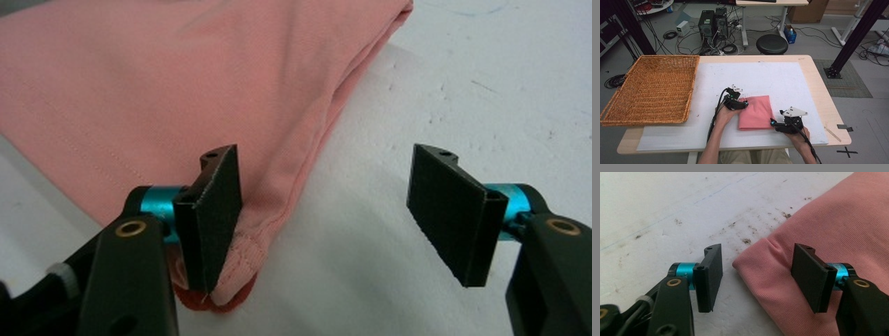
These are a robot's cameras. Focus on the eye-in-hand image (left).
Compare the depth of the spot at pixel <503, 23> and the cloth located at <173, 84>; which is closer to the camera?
cloth located at <173, 84>
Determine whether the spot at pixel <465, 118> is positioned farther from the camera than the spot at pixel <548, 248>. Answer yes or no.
Yes.
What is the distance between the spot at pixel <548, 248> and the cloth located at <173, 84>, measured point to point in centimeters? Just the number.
14.3
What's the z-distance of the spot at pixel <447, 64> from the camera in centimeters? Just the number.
17.4
